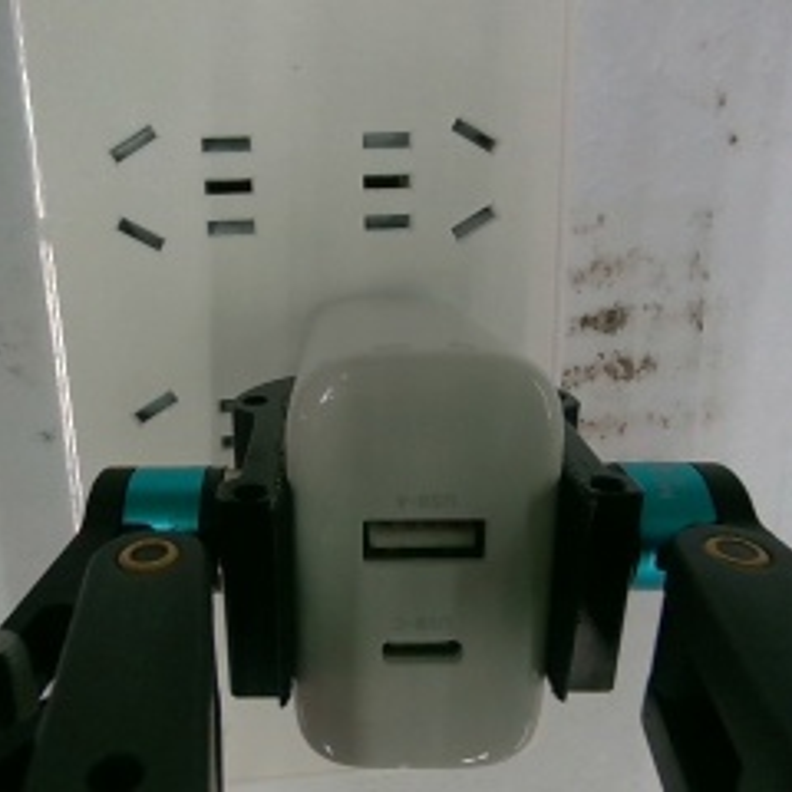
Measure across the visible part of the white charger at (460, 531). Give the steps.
Actual size ≈ 2.9 cm
Opposite edges: (298, 531), (552, 531)
Size in the image = 552 - 298 = 254 px
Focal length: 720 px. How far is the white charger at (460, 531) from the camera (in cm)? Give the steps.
Depth = focal length * actual size / size in the image = 720 * 2.9 / 254 = 8.2 cm
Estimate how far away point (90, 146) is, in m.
0.11
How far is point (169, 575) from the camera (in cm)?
6.7
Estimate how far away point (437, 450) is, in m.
0.08
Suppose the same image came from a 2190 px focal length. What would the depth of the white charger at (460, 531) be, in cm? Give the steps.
Depth = focal length * actual size / size in the image = 2190 * 2.9 / 254 = 25.0 cm
